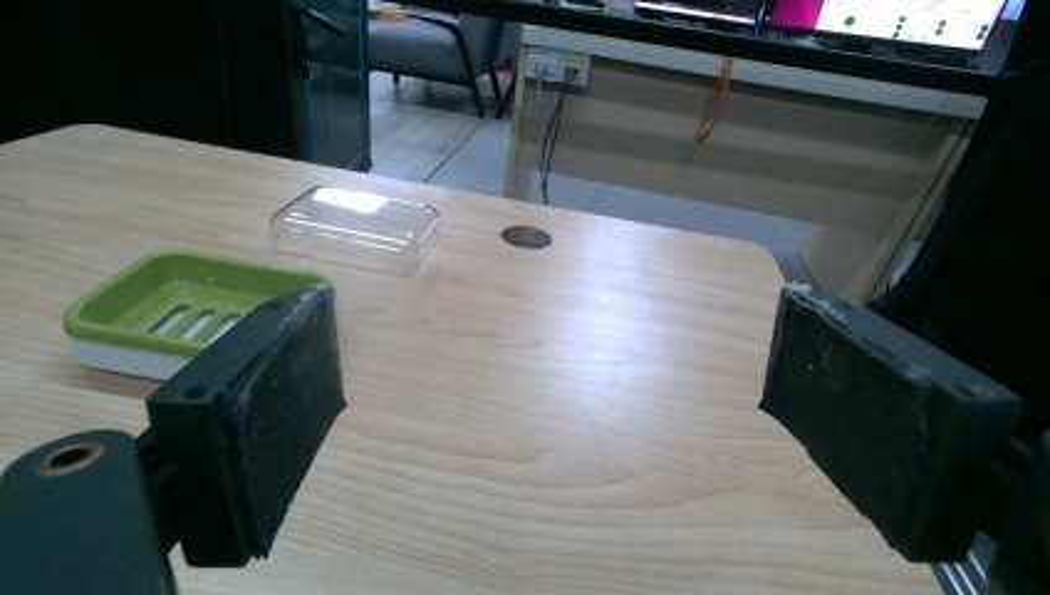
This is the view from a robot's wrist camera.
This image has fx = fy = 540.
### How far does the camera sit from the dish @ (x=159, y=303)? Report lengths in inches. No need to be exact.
14 in

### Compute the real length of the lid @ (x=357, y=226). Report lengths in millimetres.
133 mm

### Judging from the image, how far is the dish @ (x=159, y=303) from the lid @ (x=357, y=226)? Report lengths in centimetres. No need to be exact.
15 cm

